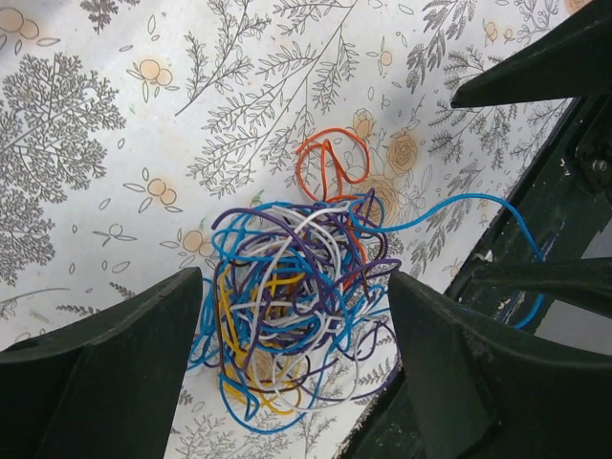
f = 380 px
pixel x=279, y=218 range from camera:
23.2cm
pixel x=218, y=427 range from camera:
25.1cm
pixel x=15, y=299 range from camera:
18.9cm
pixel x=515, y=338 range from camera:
7.9cm
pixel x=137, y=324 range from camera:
8.6cm
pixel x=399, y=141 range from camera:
26.6cm
